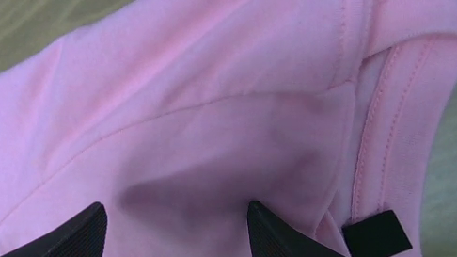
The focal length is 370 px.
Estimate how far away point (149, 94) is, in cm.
14.9
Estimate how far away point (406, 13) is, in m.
0.115
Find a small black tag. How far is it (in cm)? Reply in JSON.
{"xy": [373, 239], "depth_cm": 13.4}
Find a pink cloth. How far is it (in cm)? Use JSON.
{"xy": [284, 77], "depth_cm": 13.1}
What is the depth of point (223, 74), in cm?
13.9
